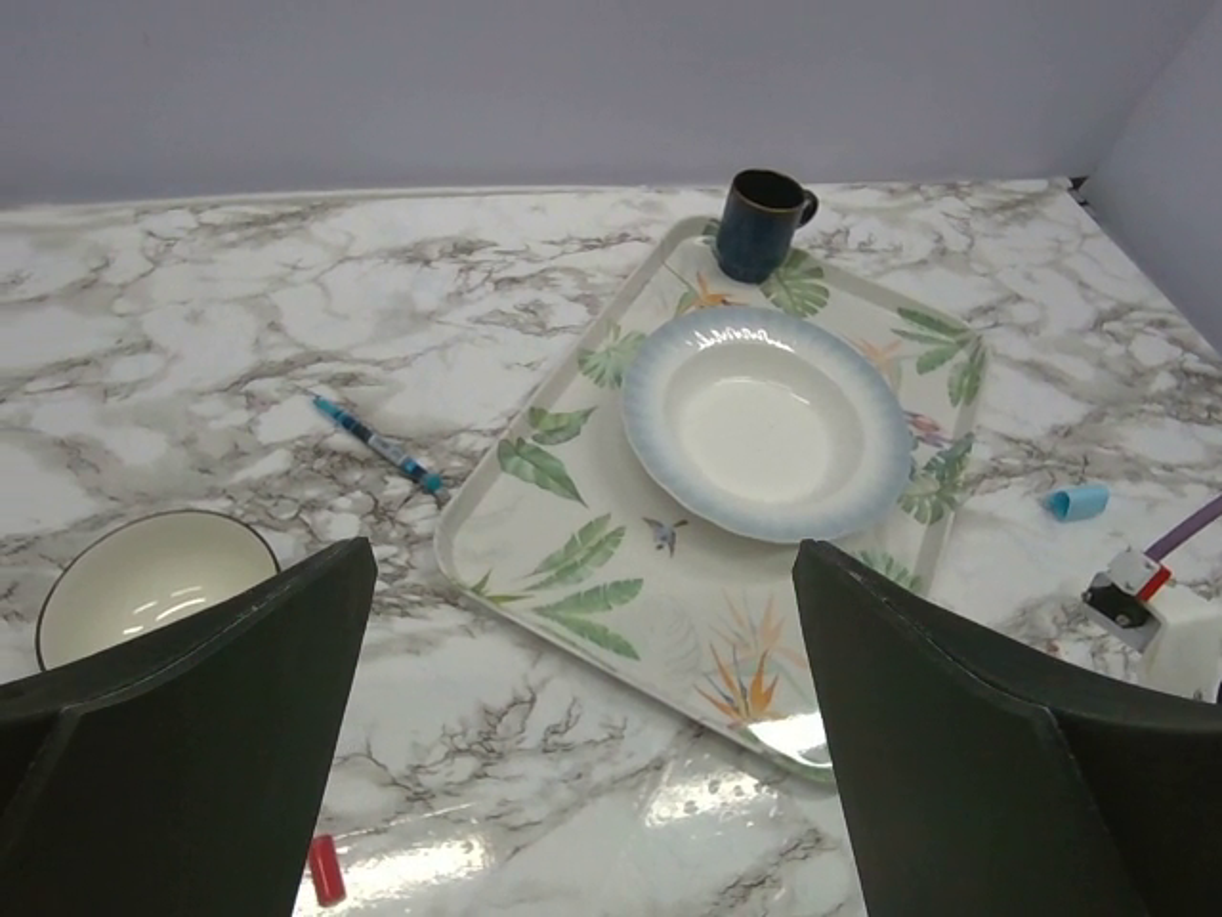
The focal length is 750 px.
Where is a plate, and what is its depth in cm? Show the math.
Location: (760, 421)
Edge pixels: (635, 359), (899, 492)
Apparent size = √((899 - 635)² + (492 - 359)²) = 296 px
Real size ≈ 20.4 cm
Depth = focal length × real size / apparent size = 750 × 20.4 / 296 = 51.7 cm
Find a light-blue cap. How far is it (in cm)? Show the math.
Location: (1072, 505)
Edge pixels: (1049, 508), (1108, 498)
Apparent size = √((1108 - 1049)² + (508 - 498)²) = 60 px
Real size ≈ 4.3 cm
Depth = focal length × real size / apparent size = 750 × 4.3 / 60 = 53.8 cm
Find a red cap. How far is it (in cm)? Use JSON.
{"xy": [325, 860], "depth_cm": 37.2}
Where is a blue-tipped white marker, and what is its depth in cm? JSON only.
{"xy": [333, 411], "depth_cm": 53.1}
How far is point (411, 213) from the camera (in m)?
0.68
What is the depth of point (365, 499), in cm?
49.9
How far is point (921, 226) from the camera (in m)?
0.77
